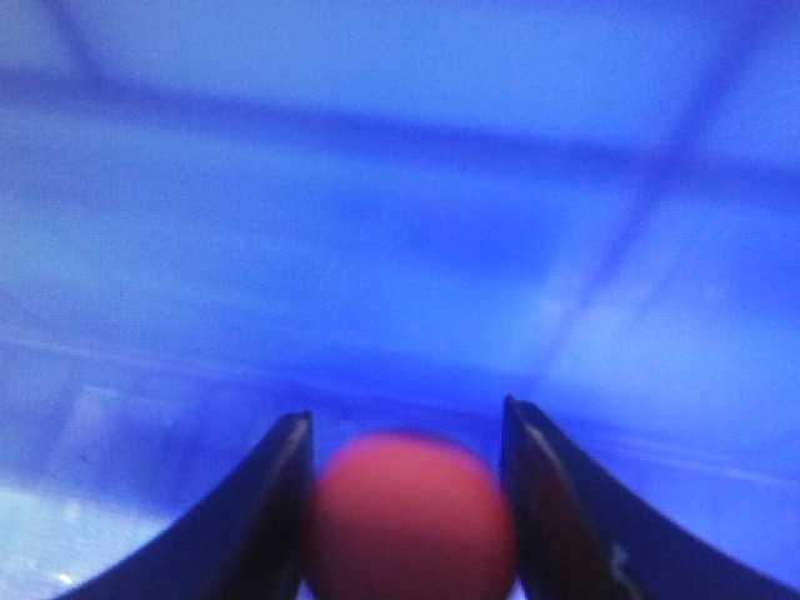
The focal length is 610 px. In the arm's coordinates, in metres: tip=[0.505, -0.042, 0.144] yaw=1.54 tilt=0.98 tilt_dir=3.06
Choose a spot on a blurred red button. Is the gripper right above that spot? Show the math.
Blurred red button: at (410, 519)
Going straight down, the gripper lands at: (411, 455)
Error right in the picture ≈ -0.002 m
Error up in the picture ≈ -0.015 m
Picture right, in the arm's axes = (cos(yaw), sin(yaw)) = (cos(1.54), sin(1.54)) = (0.031, 1.000)
Picture up, in the arm's axes = (-sin(yaw), cos(yaw)) = (-1.000, 0.031)
Move = error right × picture right + error up × picture up = -0.002 × (0.031, 1.000) + (-0.015) × (-1.000, 0.031) = (0.015, -0.002) m
New position = tip + move = (0.505, -0.042) + (0.015, -0.002) = (0.520, -0.044) m
Distance to move = √(0.015² + (-0.002)²) = 0.015 m
Lined up (within 0.02 m)? 0.015 < 0.02, so yes
